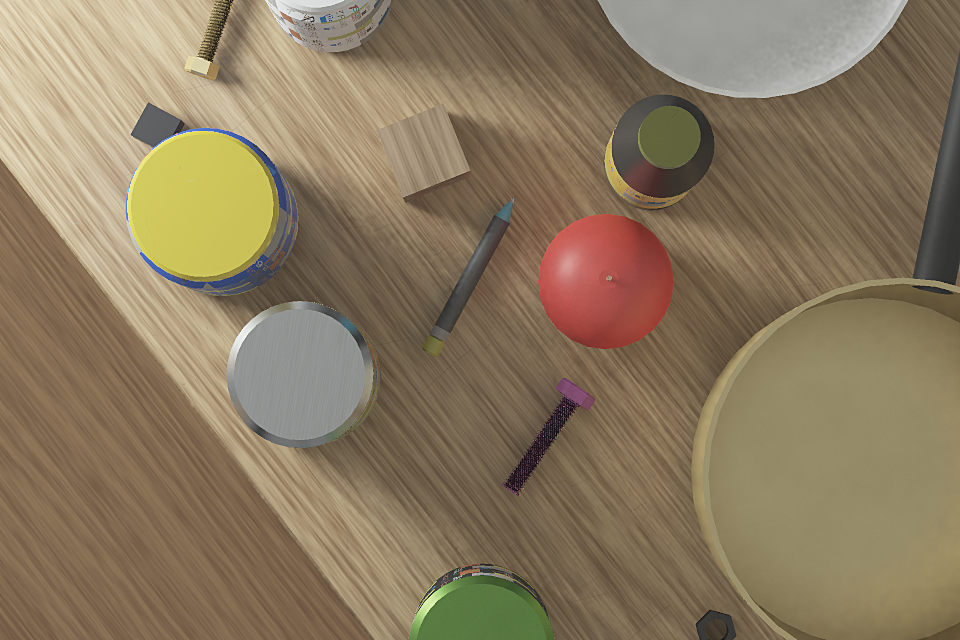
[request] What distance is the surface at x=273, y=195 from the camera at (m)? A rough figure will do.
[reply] 1.4 m
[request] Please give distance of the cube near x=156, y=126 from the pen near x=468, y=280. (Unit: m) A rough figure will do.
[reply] 0.2 m
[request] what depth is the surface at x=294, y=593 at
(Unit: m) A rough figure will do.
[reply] 2.3 m
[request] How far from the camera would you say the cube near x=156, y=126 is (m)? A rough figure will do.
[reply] 1.5 m
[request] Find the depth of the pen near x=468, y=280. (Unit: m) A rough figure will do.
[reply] 1.5 m
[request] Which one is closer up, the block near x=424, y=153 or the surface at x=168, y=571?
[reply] the block near x=424, y=153
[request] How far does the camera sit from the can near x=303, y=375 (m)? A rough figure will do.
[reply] 1.4 m
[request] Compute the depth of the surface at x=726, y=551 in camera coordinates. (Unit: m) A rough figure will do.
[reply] 1.5 m
